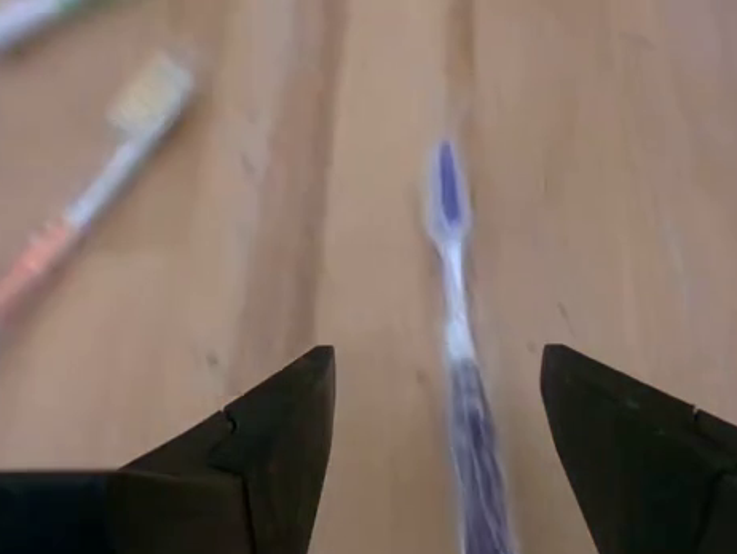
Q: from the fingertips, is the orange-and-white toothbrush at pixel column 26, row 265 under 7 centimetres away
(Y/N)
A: N
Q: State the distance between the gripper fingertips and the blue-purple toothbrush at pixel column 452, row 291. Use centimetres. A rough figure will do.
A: The gap between the jaw tips and the blue-purple toothbrush at pixel column 452, row 291 is about 5 centimetres.
